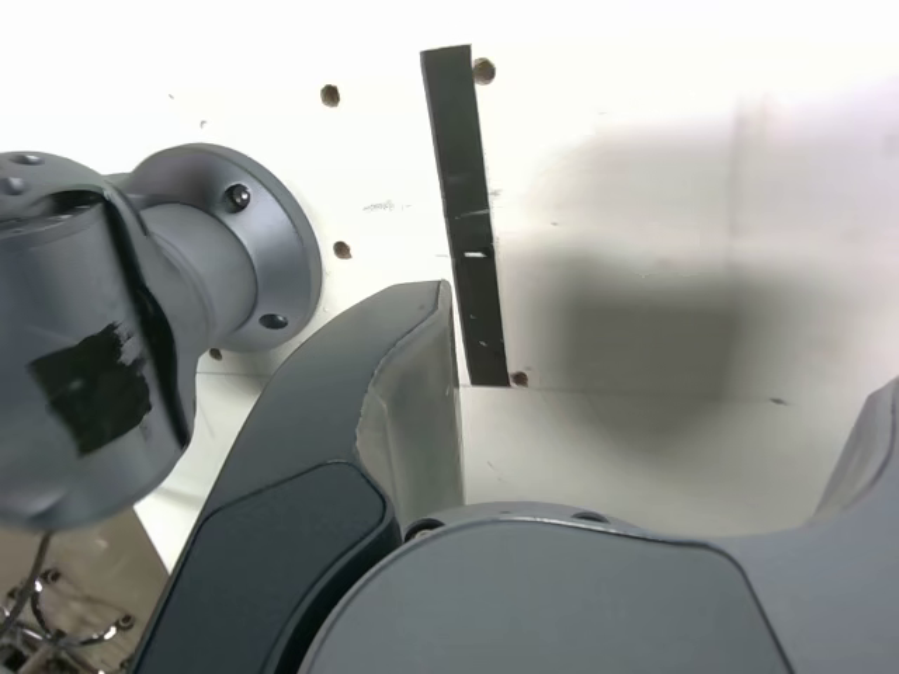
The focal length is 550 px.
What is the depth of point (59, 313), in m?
0.162
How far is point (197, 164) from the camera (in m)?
0.238
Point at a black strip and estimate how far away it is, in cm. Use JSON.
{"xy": [454, 122], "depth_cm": 21.4}
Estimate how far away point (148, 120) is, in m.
0.250
